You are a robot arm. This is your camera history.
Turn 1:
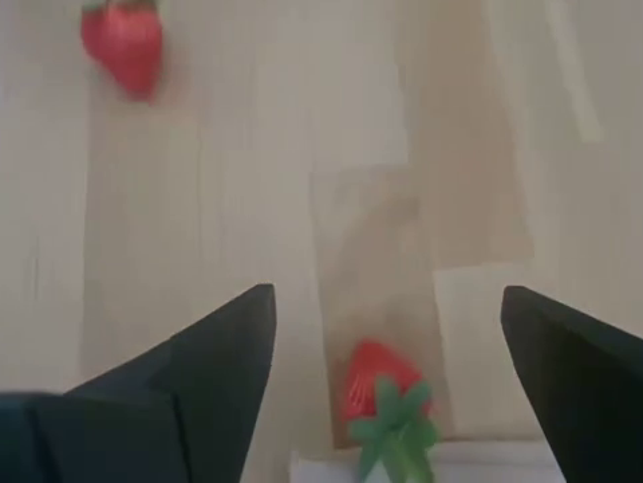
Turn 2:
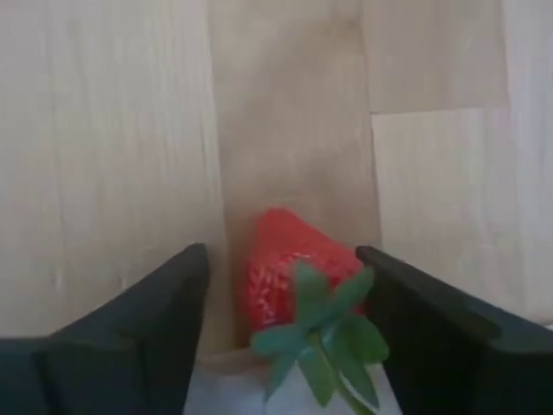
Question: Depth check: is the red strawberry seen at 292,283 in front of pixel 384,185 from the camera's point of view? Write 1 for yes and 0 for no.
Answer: 1

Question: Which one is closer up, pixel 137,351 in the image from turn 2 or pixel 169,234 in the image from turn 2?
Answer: Should be pixel 137,351 in the image from turn 2.

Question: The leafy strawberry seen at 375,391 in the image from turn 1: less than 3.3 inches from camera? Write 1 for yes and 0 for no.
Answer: 0

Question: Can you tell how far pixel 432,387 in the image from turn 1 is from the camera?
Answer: About 6.5 inches from the camera.

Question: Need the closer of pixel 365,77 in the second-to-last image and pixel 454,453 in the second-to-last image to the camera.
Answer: Should be pixel 454,453 in the second-to-last image.

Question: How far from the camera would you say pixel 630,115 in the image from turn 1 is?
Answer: Pixel 630,115 in the image from turn 1 sits about 7.9 inches away.

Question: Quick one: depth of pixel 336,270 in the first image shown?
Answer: 6.8 inches from the camera.

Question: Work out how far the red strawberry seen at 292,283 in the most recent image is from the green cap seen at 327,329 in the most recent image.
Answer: The distance is about 0.5 inches.

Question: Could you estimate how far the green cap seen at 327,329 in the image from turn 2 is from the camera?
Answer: 3.3 inches, roughly.

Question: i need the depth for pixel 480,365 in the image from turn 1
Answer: 6.7 inches or so.

